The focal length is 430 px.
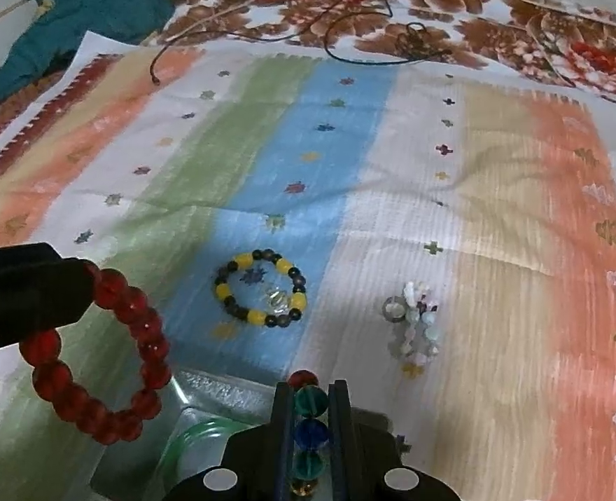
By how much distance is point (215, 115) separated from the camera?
54.0 centimetres

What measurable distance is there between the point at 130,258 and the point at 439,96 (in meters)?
0.442

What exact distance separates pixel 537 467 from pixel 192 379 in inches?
8.97

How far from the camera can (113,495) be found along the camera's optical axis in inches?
7.75

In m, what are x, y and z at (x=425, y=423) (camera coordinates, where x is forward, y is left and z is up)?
(0.257, -0.077, -0.111)

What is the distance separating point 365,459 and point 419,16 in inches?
33.56

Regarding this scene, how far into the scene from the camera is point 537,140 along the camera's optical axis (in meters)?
0.473

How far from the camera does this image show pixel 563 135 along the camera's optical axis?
0.485 meters

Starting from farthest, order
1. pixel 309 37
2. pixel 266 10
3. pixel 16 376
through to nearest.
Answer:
1. pixel 266 10
2. pixel 309 37
3. pixel 16 376

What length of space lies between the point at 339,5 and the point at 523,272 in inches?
27.85

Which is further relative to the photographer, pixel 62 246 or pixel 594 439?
pixel 62 246

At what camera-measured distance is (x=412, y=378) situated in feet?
0.918

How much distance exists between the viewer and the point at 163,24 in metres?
0.817

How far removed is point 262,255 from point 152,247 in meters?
0.105

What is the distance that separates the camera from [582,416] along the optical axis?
24.6cm

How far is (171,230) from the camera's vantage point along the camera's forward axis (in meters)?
0.394

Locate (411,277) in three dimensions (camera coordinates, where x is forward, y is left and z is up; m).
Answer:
(0.339, -0.083, -0.021)

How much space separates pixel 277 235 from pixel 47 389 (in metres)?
0.286

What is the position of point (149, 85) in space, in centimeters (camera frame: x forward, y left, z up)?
(63.0, 25.5, 27.2)

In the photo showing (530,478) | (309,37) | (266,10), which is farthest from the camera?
(266,10)

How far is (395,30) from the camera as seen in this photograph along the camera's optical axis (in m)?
0.711

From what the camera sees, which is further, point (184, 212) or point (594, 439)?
point (184, 212)

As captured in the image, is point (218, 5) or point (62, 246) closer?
point (62, 246)
